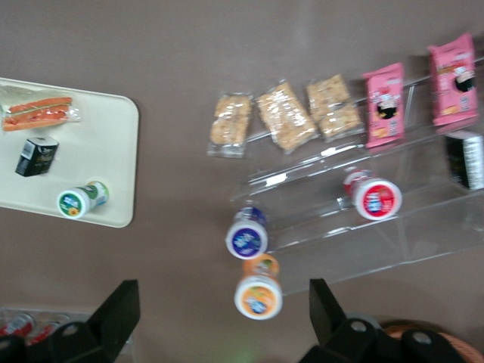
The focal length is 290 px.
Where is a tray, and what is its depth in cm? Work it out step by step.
Location: (106, 135)
Edge pixels: (56, 216), (75, 89)
Size in pixels = sqrt((75 - 56)^2 + (216 - 89)^2) = 128 px
Real size ≈ 27.0 cm
Depth = focal length * real size / size in pixels = 290 * 27.0 / 128 = 61.2 cm
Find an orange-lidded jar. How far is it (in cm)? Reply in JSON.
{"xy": [258, 294], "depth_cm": 35.7}
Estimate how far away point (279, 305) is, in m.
0.359
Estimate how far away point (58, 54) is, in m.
0.543
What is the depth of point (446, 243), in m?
0.554
